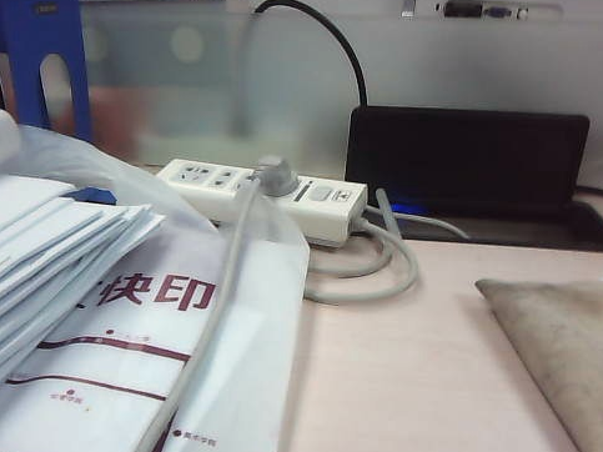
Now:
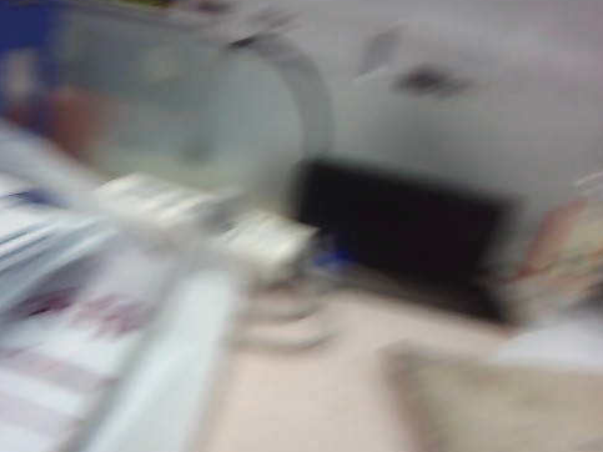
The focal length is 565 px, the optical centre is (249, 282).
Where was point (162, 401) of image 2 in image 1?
[250, 368]
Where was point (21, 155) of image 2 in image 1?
[70, 158]
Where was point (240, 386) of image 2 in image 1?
[325, 346]
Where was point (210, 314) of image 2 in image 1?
[281, 278]
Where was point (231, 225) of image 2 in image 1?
[287, 189]
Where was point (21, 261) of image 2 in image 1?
[88, 252]
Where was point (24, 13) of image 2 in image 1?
[48, 18]
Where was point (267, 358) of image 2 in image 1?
[348, 315]
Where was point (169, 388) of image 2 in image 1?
[254, 356]
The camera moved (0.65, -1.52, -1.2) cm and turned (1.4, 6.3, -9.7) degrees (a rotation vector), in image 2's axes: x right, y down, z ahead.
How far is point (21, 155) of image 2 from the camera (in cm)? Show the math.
Same point in image 1: (70, 158)
Lens distortion: small
Without the rotation = (70, 158) rotated by (-1.4, -6.3, 9.7) degrees = (24, 133)
Disparity in y = 133 - 155 = -22 px
Pixels from centre = 133 - 282 = -149 px
Depth = (focal length × move down - pixels from centre × move ahead) / disparity = (565 × (-1.52) - (-149) × (-1.2)) / (-22) = (-858.8 - 178.8) / (-22) = -1037.6 / (-22) = 47.2 cm
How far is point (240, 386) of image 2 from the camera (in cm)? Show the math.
Same point in image 1: (325, 346)
Lens distortion: small
Without the rotation = (325, 346) rotated by (-1.4, -6.3, 9.7) degrees = (250, 366)
Disparity in y = 366 - 386 = -20 px
Pixels from centre = 366 - 282 = 84 px
Depth = (focal length × move down - pixels from centre × move ahead) / disparity = (565 × (-1.52) - 84 × (-1.2)) / (-20) = (-858.8 - (-100.8)) / (-20) = -758 / (-20) = 37.9 cm
